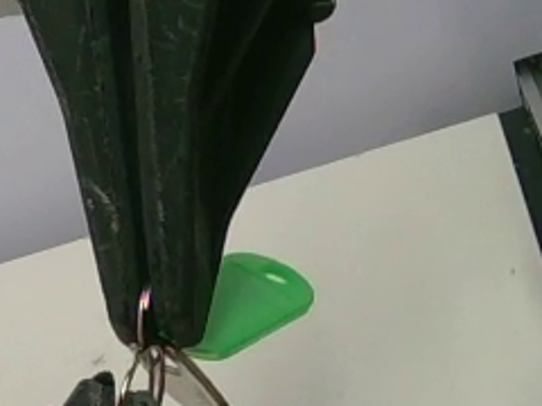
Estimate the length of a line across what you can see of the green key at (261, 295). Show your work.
Physical span ≈ 1.7 cm
Edges: (243, 347), (275, 260)
Apparent span = √((275 − 243)² + (347 − 260)²) = 93 px
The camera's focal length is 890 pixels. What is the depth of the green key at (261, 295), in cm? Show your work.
Distance = focal length × physical span ÷ apparent span = 890 × 1.7 ÷ 93 = 16.3 cm
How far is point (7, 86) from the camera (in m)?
0.800
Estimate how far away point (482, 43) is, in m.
0.713
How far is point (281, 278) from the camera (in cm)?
16.1
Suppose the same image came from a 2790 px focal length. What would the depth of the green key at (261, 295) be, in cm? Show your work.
Distance = focal length × physical span ÷ apparent span = 2790 × 1.7 ÷ 93 = 51.0 cm
